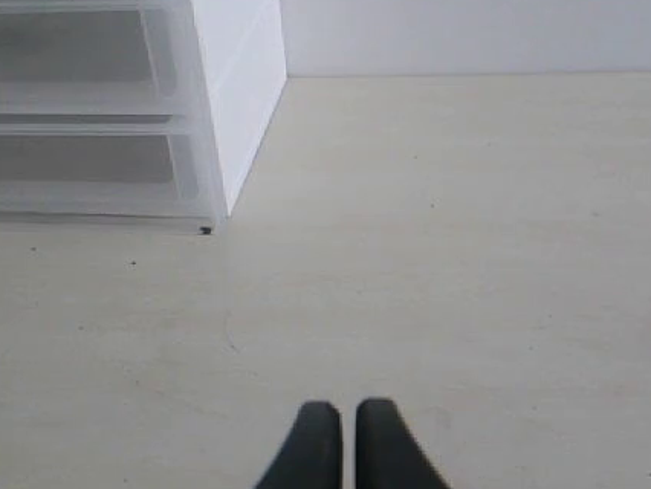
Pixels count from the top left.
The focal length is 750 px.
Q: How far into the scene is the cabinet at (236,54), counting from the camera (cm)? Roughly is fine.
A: about 51 centimetres
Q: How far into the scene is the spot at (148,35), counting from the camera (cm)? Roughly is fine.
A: about 43 centimetres
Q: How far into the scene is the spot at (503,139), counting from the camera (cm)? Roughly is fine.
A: about 56 centimetres
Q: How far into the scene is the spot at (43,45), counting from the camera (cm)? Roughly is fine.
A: about 44 centimetres
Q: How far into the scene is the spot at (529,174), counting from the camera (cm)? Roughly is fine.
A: about 51 centimetres
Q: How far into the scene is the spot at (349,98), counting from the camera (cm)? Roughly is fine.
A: about 64 centimetres
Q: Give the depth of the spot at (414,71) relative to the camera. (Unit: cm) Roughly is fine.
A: about 66 centimetres
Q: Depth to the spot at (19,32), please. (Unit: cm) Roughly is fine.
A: about 44 centimetres
